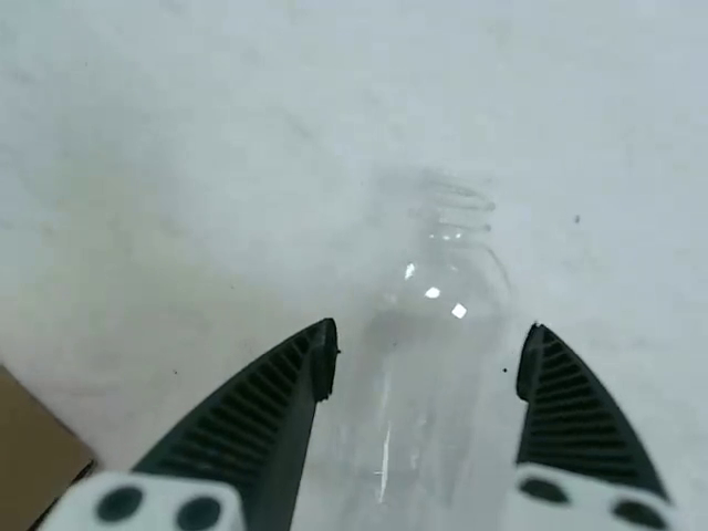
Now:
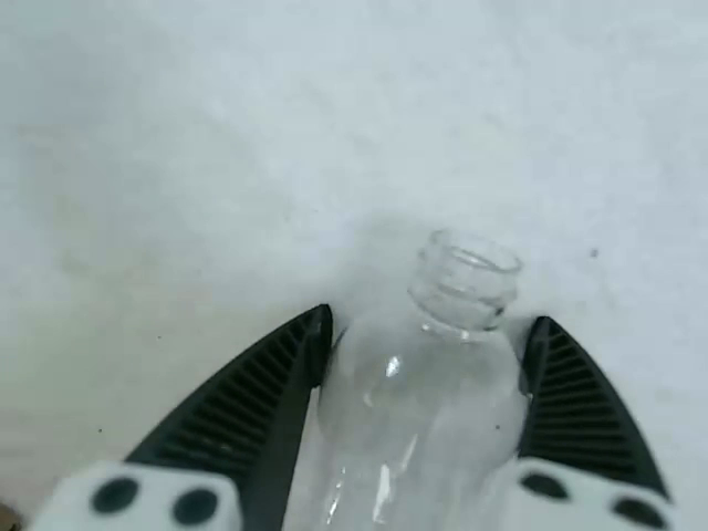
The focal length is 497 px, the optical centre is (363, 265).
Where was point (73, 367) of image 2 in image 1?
[158, 302]
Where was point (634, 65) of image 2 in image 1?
[606, 74]
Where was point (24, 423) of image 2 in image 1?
[110, 351]
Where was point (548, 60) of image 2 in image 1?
[542, 68]
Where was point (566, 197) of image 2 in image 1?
[555, 173]
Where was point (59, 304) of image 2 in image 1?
[154, 248]
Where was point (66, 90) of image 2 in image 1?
[183, 79]
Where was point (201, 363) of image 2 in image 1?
[262, 301]
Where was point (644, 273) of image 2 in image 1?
[616, 236]
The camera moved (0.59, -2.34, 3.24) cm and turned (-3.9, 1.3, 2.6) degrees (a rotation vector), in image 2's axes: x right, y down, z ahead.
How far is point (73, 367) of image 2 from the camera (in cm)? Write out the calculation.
Same point in image 1: (158, 302)
Lens distortion: small
Corrected for the turn = (158, 302) rotated by (3.9, -1.3, -2.6) degrees = (147, 278)
Disparity in y = 278 − 367 = -89 px
Pixels from centre = 278 − 265 = 13 px
Depth = (focal length × move down − pixels from centre × move ahead) / disparity = (497 × (-2.34) − 13 × 3.24) / (-89) = (-1162.98 − 42.12) / (-89) = -1205.1 / (-89) = 13.5 cm
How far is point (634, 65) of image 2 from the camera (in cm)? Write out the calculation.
Same point in image 1: (606, 74)
Lens distortion: small
Corrected for the turn = (606, 74) rotated by (3.9, -1.3, -2.6) degrees = (589, 25)
Disparity in x = 589 − 634 = -45 px
Pixels from centre = 589 − 363 = 226 px
Depth = (focal length × move right − pixels from centre × move ahead) / disparity = (497 × 0.59 − 226 × 3.24) / (-45) = (293.23 − 732.24) / (-45) = -439.01 / (-45) = 9.8 cm
